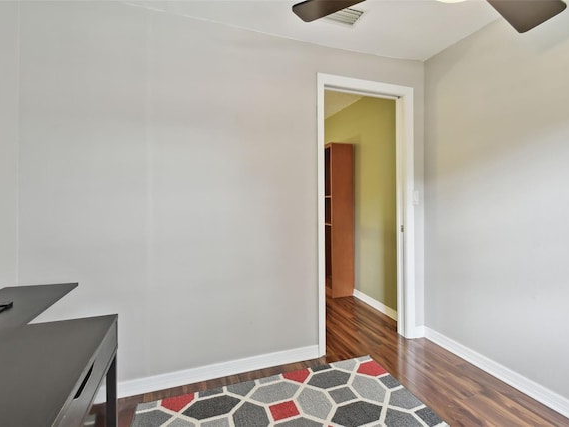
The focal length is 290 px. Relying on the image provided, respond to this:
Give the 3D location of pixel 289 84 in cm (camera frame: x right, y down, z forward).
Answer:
(3, -96, 214)

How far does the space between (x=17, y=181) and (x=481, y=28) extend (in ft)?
10.3

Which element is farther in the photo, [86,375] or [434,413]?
[434,413]

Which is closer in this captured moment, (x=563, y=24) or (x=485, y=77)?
(x=563, y=24)

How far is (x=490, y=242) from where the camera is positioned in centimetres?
200

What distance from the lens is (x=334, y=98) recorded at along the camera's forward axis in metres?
3.45

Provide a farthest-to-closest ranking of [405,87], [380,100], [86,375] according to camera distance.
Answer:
[380,100], [405,87], [86,375]

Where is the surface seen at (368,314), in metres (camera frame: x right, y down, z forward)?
(0.90, 1.08, 3.07)

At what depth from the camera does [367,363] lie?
2098 mm

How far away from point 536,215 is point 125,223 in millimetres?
2523

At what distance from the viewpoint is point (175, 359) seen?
1.90 meters

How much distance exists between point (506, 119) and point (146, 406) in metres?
2.87

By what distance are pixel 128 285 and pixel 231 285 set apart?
647 mm

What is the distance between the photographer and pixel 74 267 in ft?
5.60

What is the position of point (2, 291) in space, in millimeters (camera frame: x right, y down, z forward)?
(-1321, 363, 1353)

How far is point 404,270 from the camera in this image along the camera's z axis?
8.31 feet

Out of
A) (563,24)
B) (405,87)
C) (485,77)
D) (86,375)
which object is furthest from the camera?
(405,87)

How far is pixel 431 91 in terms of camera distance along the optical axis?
8.12 feet

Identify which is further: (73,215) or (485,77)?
(485,77)

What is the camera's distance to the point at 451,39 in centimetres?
219

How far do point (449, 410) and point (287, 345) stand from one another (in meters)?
1.07

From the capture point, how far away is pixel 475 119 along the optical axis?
2.10m

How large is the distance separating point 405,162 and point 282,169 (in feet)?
3.76
